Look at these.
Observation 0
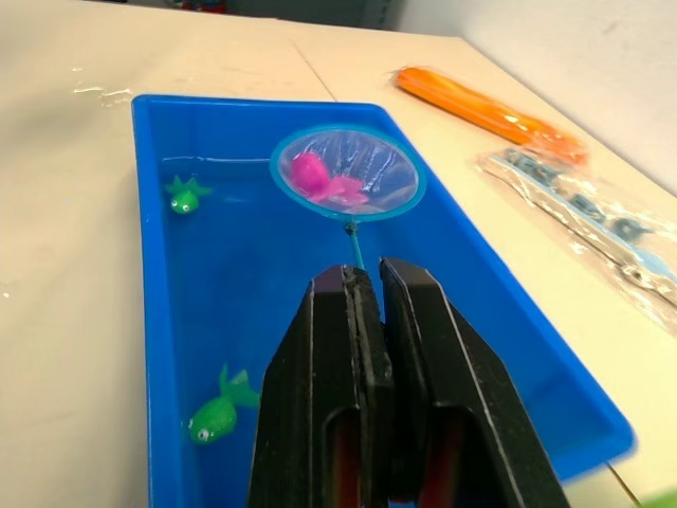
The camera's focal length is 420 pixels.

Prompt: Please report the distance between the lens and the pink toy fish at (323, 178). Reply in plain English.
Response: The pink toy fish at (323, 178) appears at a camera distance of 18.9 cm.

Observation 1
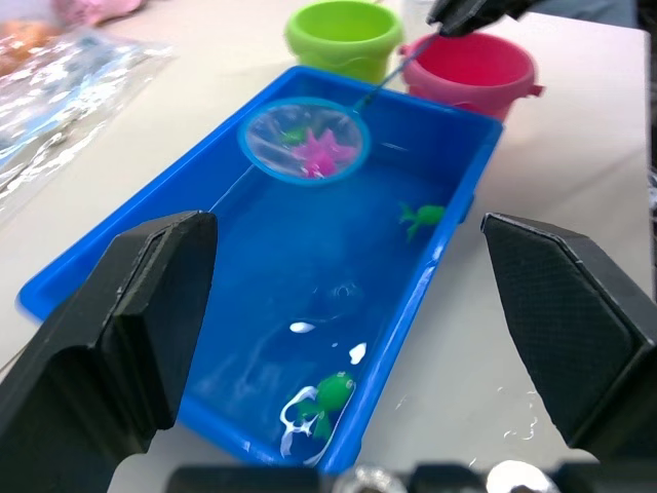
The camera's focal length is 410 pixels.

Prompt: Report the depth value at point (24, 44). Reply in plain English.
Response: The depth at point (24, 44) is 49.3 cm.

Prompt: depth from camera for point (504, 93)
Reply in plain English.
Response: The depth at point (504, 93) is 33.3 cm.

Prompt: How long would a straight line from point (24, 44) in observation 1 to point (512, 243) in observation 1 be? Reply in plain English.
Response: distance from point (24, 44) in observation 1 to point (512, 243) in observation 1 is roughly 63.0 cm

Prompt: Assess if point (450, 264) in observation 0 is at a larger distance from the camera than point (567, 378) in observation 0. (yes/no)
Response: Yes

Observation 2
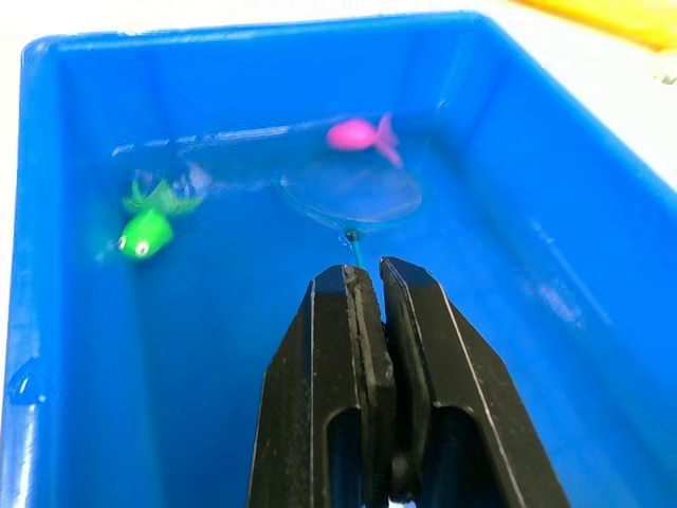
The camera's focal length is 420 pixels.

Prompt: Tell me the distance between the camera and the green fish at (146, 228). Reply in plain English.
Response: The camera is separated from the green fish at (146, 228) by 16.5 cm.

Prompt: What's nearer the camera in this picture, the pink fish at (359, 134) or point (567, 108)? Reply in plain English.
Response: The nearer to the camera, of the pink fish at (359, 134) and point (567, 108), is point (567, 108).

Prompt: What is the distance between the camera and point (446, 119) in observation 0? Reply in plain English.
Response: The estimated depth of point (446, 119) in observation 0 from the camera is 53.4 cm.

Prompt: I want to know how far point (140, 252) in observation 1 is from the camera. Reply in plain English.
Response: The depth of point (140, 252) in observation 1 is 6.7 cm.

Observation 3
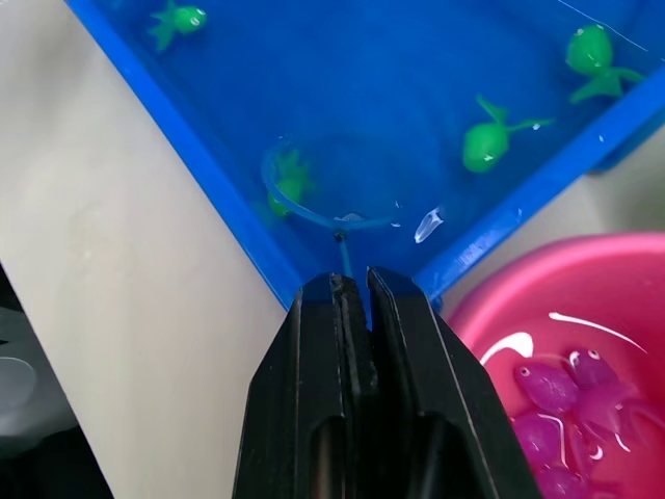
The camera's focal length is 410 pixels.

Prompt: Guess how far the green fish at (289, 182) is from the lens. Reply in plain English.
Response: The range from the camera to the green fish at (289, 182) is 20.3 cm.

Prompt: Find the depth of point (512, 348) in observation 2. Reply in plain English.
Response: Relative to the camera, point (512, 348) in observation 2 sits at a depth of 17.3 cm.

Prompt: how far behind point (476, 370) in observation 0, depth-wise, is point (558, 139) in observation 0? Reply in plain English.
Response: Taking point (476, 370) in observation 0 as the reference, point (558, 139) in observation 0 is farther away by 46.7 cm.

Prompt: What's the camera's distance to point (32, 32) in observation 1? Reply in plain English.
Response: The camera sees point (32, 32) in observation 1 at a depth of 49.9 cm.

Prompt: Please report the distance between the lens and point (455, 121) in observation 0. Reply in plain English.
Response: In camera coordinates, point (455, 121) in observation 0 has a depth of 53.9 cm.

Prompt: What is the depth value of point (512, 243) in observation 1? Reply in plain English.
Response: The distance from the camera to point (512, 243) in observation 1 comes out to 8.6 cm.

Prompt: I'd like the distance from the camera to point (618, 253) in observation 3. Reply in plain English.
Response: Point (618, 253) in observation 3 appears at a camera distance of 12.1 cm.

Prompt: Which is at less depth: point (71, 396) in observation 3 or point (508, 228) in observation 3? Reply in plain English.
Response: In the depth comparison of point (71, 396) in observation 3 and point (508, 228) in observation 3, the closer one is point (508, 228) in observation 3.

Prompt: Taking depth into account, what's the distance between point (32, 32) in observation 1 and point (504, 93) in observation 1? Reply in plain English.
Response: The actual distance between point (32, 32) in observation 1 and point (504, 93) in observation 1 is close to 56.0 cm.

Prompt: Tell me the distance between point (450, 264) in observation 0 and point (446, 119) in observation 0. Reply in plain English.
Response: Measured in 3D, the distance from point (450, 264) in observation 0 to point (446, 119) in observation 0 is 32.8 cm.

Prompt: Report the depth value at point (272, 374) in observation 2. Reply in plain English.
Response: The camera sees point (272, 374) in observation 2 at a depth of 6.3 cm.

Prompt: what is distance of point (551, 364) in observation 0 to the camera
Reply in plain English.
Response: The z-distance from the camera to point (551, 364) in observation 0 is 20.5 cm.

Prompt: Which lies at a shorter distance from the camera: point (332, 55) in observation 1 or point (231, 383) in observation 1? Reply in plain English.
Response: Looking at point (332, 55) in observation 1 and point (231, 383) in observation 1, the camera sits closer to point (231, 383) in observation 1.

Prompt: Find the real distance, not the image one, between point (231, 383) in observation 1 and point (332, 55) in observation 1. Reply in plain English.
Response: Point (332, 55) in observation 1 lies at a distance from point (231, 383) in observation 1 of about 31.2 cm.

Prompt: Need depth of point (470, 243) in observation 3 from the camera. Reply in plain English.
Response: Point (470, 243) in observation 3 has a depth from the camera of 13.0 cm.

